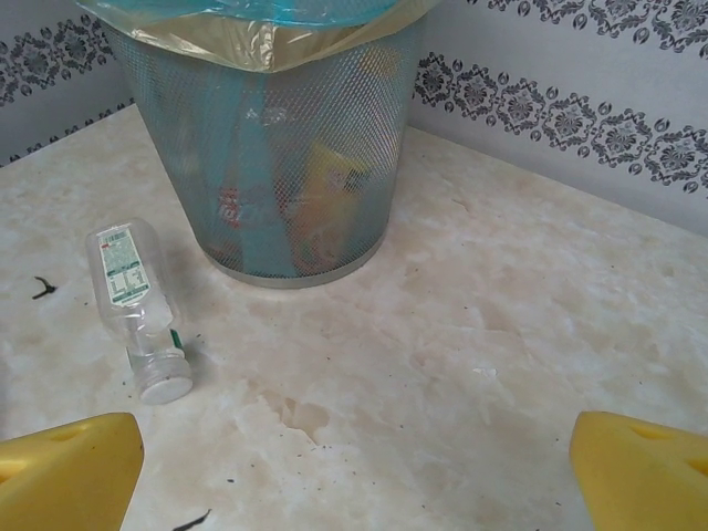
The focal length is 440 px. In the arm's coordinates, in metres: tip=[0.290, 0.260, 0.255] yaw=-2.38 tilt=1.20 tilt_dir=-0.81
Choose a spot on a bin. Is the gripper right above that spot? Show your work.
Bin: pixel (300, 166)
Going straight down, the gripper lands: below the image
Error right in the image ≈ -0.037 m
Error up in the image ≈ 0.230 m
Image right, in the arm's axes = (cos(yaw), sin(yaw)) = (cos(-2.38), sin(-2.38)) = (-0.724, -0.690)
Image up, in the arm's axes = (-sin(yaw), cos(yaw)) = (0.690, -0.724)
Move = error right · image right + error up · image up = -0.037 · (-0.724, -0.690) + 0.230 · (0.690, -0.724) = (0.185, -0.141) m
Target = tip + move = (0.290, 0.260) + (0.185, -0.141) = (0.475, 0.119) m
Length of the move = √(0.185² + (-0.141)²) = 0.233 m
Lined up (within 0.02 m)? 0.233 ≥ 0.02, so no
